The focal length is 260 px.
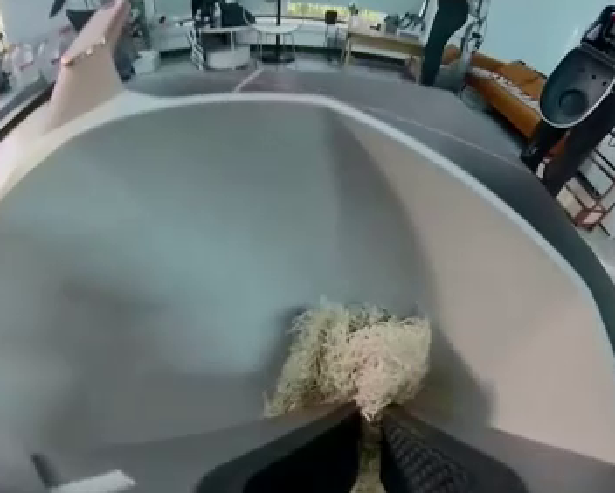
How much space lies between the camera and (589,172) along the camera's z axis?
1450 mm

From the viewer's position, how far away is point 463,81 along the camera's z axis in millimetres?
2480

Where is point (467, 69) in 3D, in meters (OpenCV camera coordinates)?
(1.691, -2.107, 2.367)

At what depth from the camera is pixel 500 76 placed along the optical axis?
2150 mm

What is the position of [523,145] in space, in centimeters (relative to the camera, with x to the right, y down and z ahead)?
(192.9, -100.7, 185.6)

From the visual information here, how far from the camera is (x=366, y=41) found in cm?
234.5

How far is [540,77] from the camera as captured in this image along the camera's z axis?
6.046ft

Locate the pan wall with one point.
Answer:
(144, 250)

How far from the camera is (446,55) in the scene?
242.4cm

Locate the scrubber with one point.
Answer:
(357,354)

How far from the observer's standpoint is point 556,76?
0.795 m

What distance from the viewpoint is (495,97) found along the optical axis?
80.95 inches
